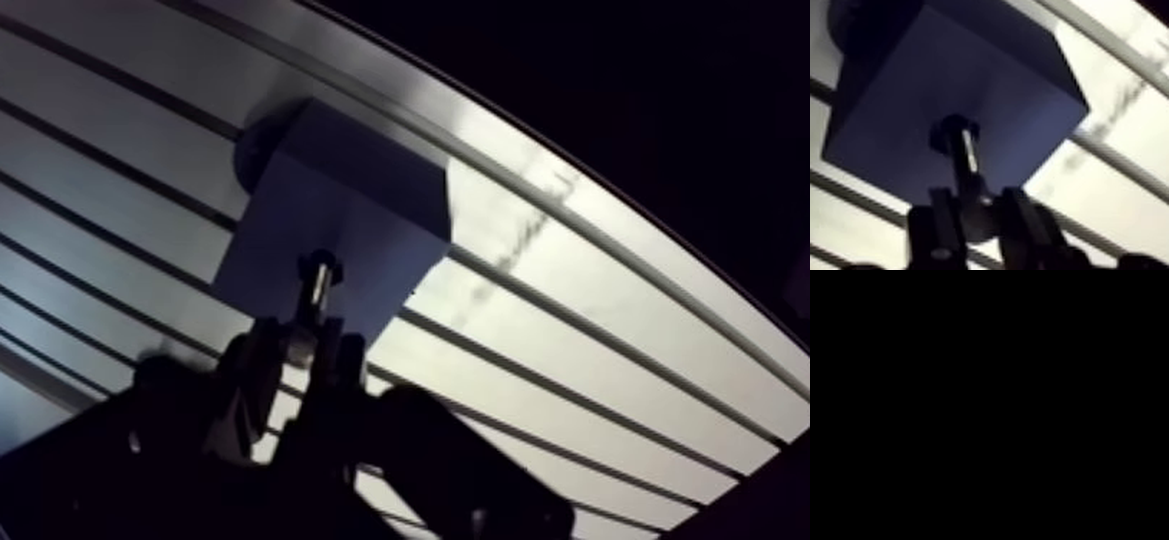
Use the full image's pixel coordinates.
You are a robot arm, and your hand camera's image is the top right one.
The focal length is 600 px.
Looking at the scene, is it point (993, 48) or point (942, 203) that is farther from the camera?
point (993, 48)

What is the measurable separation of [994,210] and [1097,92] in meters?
0.135

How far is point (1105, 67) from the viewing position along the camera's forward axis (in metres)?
0.292

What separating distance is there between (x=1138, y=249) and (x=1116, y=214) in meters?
0.035

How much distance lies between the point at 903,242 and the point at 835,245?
0.041 m

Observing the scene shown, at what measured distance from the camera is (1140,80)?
29.8 cm

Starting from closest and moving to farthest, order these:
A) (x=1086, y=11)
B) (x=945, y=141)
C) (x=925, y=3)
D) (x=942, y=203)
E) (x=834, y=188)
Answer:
(x=942, y=203), (x=925, y=3), (x=945, y=141), (x=1086, y=11), (x=834, y=188)

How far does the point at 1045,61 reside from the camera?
0.745 feet

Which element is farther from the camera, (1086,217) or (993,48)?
(1086,217)

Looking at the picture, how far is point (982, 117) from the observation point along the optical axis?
0.215m

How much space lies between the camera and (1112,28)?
0.280m

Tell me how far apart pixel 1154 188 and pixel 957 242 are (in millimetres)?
228

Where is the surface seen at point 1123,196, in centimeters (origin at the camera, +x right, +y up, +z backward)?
(7.9, -3.5, -34.0)

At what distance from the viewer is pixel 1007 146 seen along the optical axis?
221 millimetres

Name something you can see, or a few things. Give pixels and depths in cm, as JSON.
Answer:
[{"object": "block", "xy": [954, 73], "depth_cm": 20.6}]

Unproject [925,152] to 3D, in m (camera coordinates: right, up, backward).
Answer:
(-0.024, -0.007, -0.219)

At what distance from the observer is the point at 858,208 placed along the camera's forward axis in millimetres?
327

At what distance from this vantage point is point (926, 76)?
0.206 m
